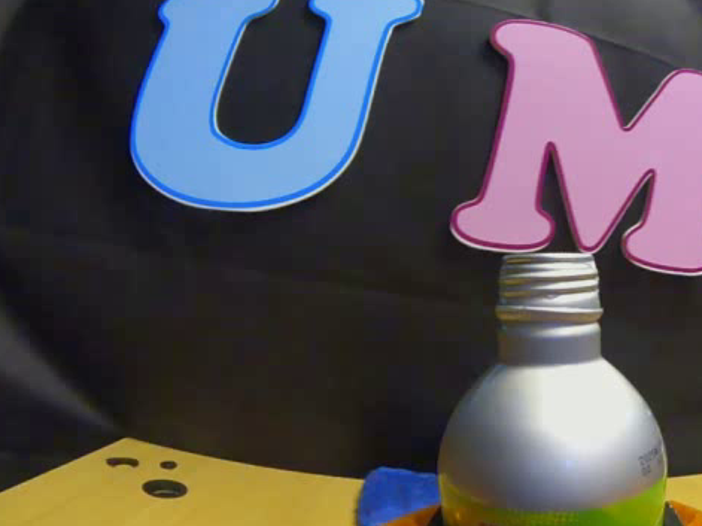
Give the depth of the cloth seen at column 395, row 495 relative to the camera.

Roughly 17.3 inches

Range to the spot at column 324, row 112?

Roughly 19.8 inches

How far is the spot at column 556, row 133 from me, looking through this camera?

Roughly 19.6 inches

What depth does the camera see the spot at column 383, row 501 at?

Roughly 16.8 inches

Guess how far the spot at column 367, row 172 is from the lens.

Roughly 20.1 inches

